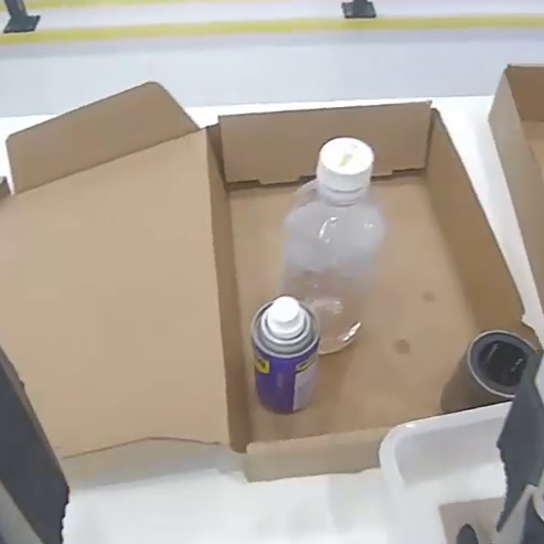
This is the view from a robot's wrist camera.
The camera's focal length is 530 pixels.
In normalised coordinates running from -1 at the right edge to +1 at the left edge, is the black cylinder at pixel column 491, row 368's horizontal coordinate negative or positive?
Negative
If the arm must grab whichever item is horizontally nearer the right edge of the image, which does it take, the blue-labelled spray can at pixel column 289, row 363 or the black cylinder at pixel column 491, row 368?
The black cylinder
